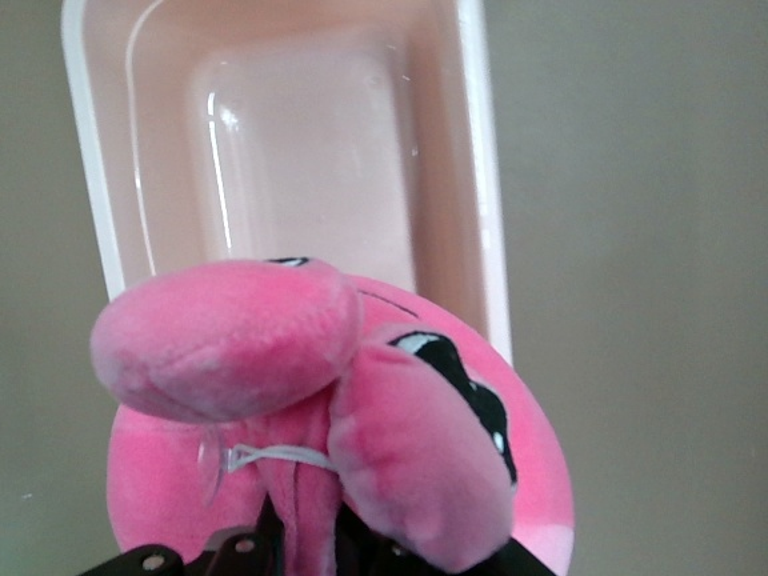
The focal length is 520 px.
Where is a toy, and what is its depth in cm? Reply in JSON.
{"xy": [307, 379], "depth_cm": 11.1}
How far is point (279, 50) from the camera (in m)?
0.42
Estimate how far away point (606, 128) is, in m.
0.41
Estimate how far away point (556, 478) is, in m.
0.16
